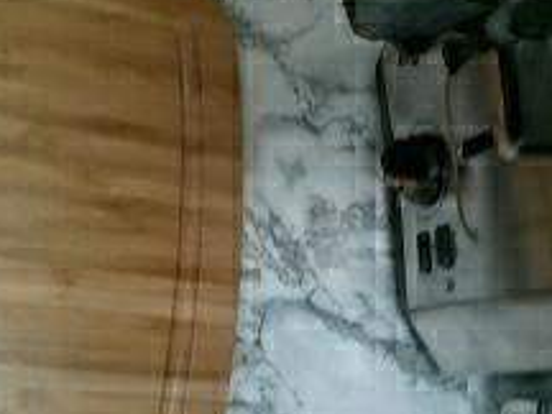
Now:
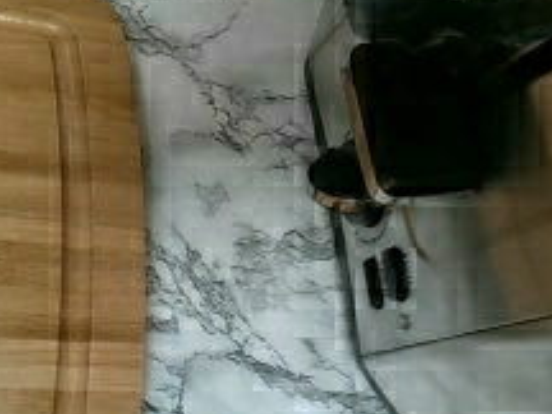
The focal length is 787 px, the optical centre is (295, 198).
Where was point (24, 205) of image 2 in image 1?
[151, 170]
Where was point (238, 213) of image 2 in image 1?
[313, 186]
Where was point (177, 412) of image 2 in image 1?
[257, 343]
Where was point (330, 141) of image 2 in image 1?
[394, 131]
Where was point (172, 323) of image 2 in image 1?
[256, 273]
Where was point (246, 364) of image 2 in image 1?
[312, 309]
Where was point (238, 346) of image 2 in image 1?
[307, 295]
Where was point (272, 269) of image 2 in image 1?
[336, 235]
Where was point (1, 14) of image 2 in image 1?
[136, 11]
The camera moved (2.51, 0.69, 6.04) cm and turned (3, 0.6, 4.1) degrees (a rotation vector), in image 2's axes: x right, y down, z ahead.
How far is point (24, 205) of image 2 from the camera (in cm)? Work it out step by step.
Same point in image 1: (151, 170)
Lens distortion: small
Without the rotation = (151, 170) rotated by (-3, -0.6, -4.1) degrees = (142, 222)
Parallax in x = 142 − 24 = 118 px
Pixels from centre = 142 − 295 = -153 px
Depth = (focal length × move right − pixels from centre × move ahead) ÷ parallax = (787 × 2.51 − (-153) × 6.04) ÷ 118 = (1975.37 − (-924.12)) ÷ 118 = 2899.49 ÷ 118 = 24.6 cm
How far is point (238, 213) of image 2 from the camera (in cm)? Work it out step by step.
Same point in image 1: (313, 186)
Lens distortion: small
Without the rotation = (313, 186) rotated by (-3, -0.6, -4.1) degrees = (305, 226)
Parallax in x = 305 − 238 = 67 px
Pixels from centre = 305 − 295 = 10 px
Depth = (focal length × move right − pixels from centre × move ahead) ÷ parallax = (787 × 2.51 − 10 × 6.04) ÷ 67 = (1975.37 − 60.4) ÷ 67 = 1914.97 ÷ 67 = 28.6 cm
